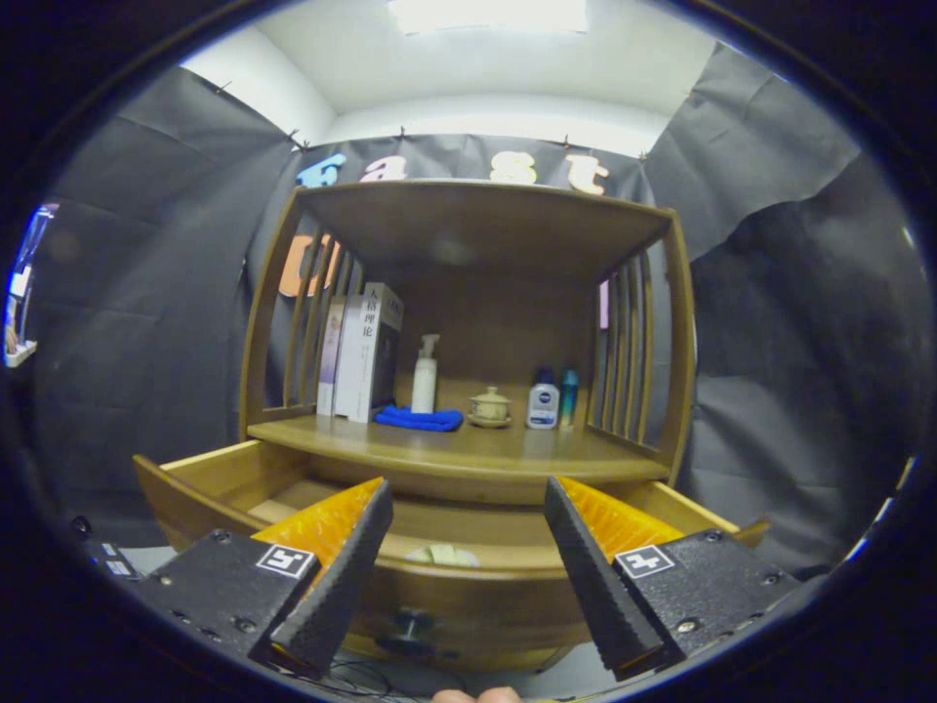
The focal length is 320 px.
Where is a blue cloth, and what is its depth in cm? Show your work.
Pixel: (442, 421)
Edge pixels: (376, 415), (461, 422)
Size in pixels = √((461 - 376)² + (422 - 415)²) = 85 px
Real size ≈ 14.6 cm
Depth = focal length · real size / size in pixels = 320 · 14.6 / 85 = 55.0 cm
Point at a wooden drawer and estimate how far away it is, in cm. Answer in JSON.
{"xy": [264, 472], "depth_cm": 32.2}
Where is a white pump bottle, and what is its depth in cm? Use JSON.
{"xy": [425, 367], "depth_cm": 61.5}
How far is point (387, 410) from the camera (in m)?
0.516
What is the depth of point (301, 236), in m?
1.048
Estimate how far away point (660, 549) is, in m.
0.062
